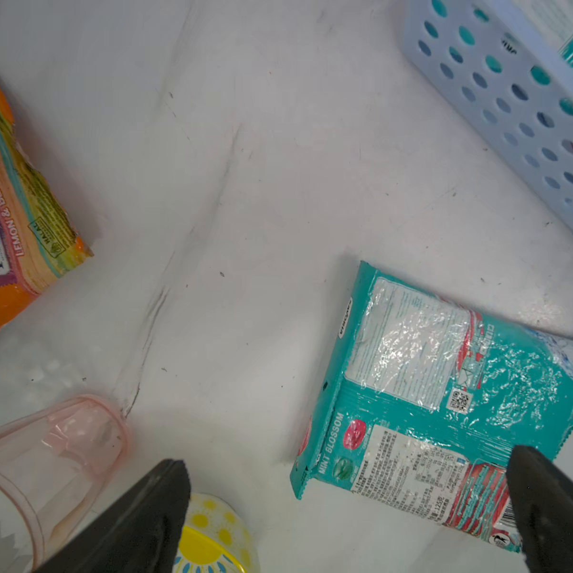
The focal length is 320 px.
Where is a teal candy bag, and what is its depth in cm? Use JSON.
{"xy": [448, 385], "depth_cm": 18.9}
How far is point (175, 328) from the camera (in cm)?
20.4
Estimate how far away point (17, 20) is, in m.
0.18
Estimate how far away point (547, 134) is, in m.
0.14
